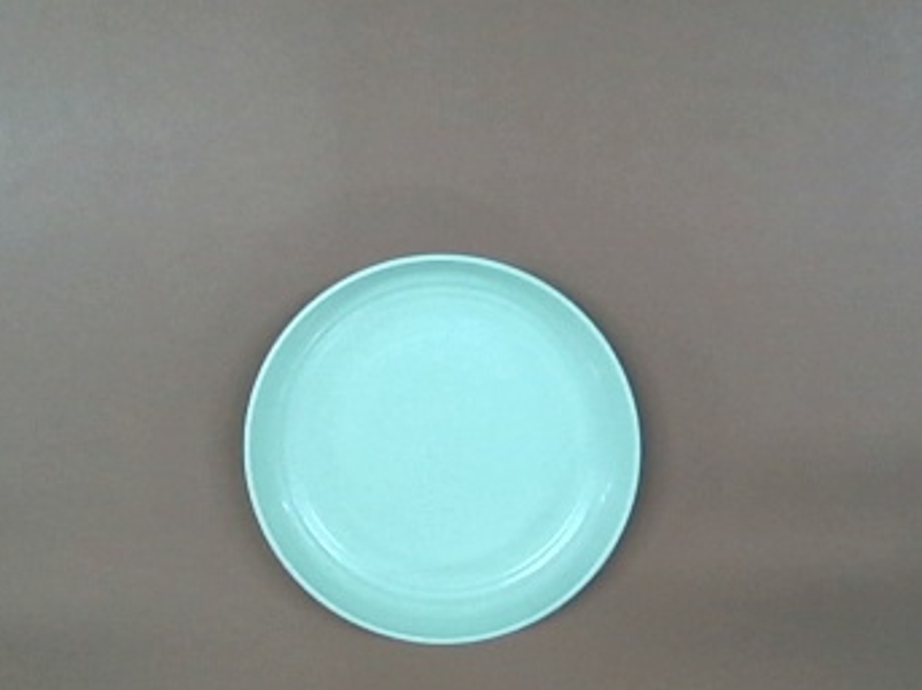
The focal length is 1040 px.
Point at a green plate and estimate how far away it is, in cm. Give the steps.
Position in the image: (442, 444)
Endpoints: (245, 449), (638, 449)
Apparent span = 638 - 245 = 393 px
True span ≈ 19.8 cm
Distance from the camera = focal length × true span / apparent span = 1040 × 19.8 / 393 = 52.4 cm
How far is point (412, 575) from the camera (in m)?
0.547
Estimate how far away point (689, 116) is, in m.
0.526
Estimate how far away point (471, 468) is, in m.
0.543
